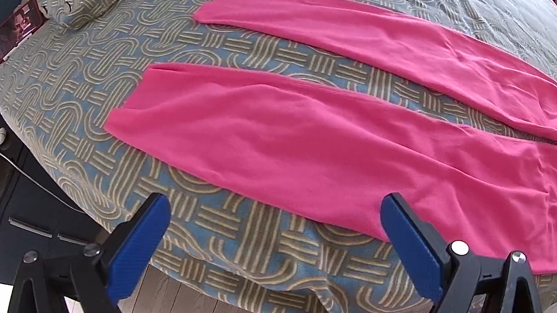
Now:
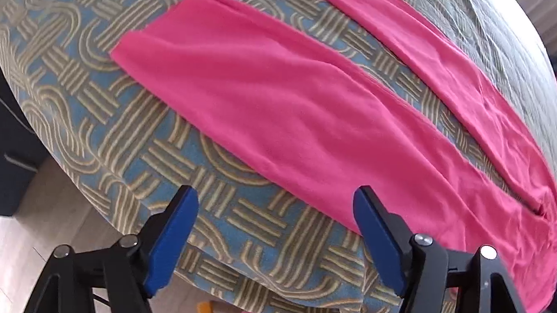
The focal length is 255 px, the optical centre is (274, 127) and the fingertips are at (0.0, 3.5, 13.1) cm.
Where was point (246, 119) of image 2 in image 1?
[197, 147]
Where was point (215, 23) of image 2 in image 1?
[168, 86]
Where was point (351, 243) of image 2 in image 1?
[297, 225]
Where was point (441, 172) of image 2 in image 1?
[397, 141]
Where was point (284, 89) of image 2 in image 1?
[223, 116]
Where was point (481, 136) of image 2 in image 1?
[455, 90]
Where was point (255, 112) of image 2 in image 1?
[204, 140]
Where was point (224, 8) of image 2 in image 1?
[172, 73]
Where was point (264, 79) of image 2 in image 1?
[207, 114]
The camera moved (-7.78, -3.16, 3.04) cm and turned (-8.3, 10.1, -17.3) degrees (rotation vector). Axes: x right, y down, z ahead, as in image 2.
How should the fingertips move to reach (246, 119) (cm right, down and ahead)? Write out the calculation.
Same point in image 1: (197, 147)
Lens distortion: small
Corrected for the turn = (197, 147) rotated by (8.3, -10.1, 17.3) degrees = (148, 78)
Shift in x = 148 - 246 = -98 px
Pixels from centre = 148 - 274 = -126 px
Depth = (focal length · move right - pixels from centre · move ahead) / shift = (255 · (-7.78) - (-126) · 3.04) / (-98) = (-1983.9 - (-383.04)) / (-98) = -1600.86 / (-98) = 16.3 cm
Right of the camera = (x - centre x) · depth / focal length = (246 - 274) · 16.3 / 255 = -1.8 cm
Down from the camera = (y - centre y) · depth / focal length = (119 - 127) · 16.3 / 255 = -0.5 cm
From the fingertips = (right, down, depth) - fingertips = (-1.8, -0.5, 16.3) - (0.0, 3.5, 13.1) = (-1.8, -4.0, 3.2) cm
Between the fingers? no
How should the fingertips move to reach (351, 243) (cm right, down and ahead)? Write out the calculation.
Same point in image 1: (297, 225)
Lens distortion: too large to triangulate
Depth by eye ≈ 14.1 cm
Right of the camera ≈ 4.8 cm
Down from the camera ≈ 7.2 cm
From the fingertips = (right, down, depth) - fingertips = (4.8, 7.2, 14.1) - (0.0, 3.5, 13.1) = (4.8, 3.7, 1.0) cm
Between the fingers? no
